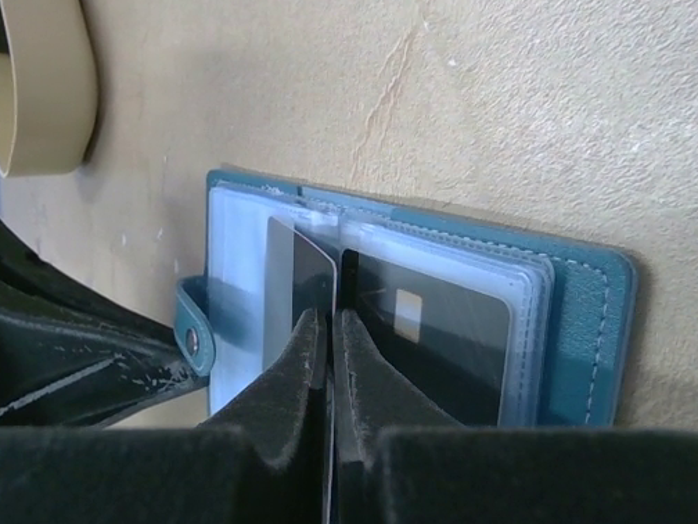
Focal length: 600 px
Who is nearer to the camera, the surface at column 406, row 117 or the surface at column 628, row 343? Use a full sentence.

Between the surface at column 406, row 117 and the surface at column 628, row 343, the one closer to the camera is the surface at column 628, row 343.

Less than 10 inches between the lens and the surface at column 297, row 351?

yes

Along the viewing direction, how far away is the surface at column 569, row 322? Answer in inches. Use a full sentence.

The camera is separated from the surface at column 569, row 322 by 4.4 inches.

